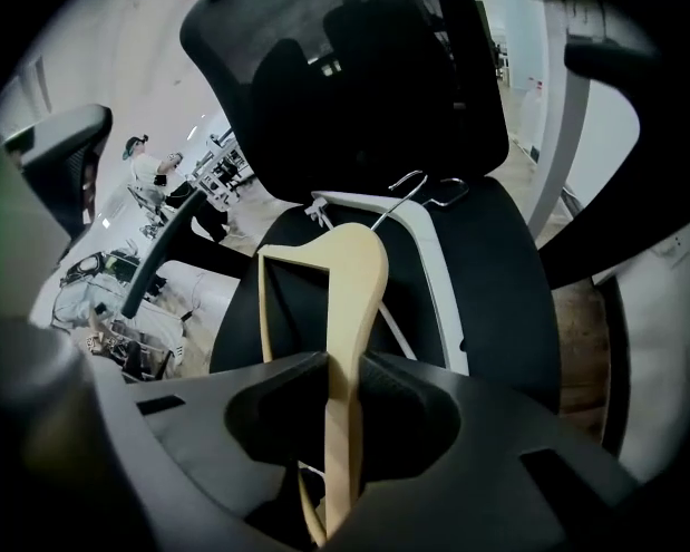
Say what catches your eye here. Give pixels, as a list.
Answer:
- white hanger (436, 281)
- wooden hanger (350, 286)

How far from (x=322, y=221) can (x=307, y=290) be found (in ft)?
0.482

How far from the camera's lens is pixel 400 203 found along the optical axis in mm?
243

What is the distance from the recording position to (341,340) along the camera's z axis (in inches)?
4.14

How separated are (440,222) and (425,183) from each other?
0.329 feet

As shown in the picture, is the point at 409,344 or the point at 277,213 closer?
the point at 409,344

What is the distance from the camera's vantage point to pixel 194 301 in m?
1.460

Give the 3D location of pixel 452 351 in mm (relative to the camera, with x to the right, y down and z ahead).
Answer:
(100, 72, 137)

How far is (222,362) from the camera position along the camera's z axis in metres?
0.237

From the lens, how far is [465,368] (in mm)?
126

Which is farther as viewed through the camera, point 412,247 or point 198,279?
point 198,279

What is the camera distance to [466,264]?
0.173 m

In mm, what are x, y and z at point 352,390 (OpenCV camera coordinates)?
(5, 73, 97)

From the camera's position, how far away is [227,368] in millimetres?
228

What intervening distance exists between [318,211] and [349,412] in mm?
316

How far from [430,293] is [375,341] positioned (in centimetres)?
8.1

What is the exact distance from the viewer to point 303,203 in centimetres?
39.7

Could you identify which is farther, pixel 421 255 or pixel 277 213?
pixel 277 213
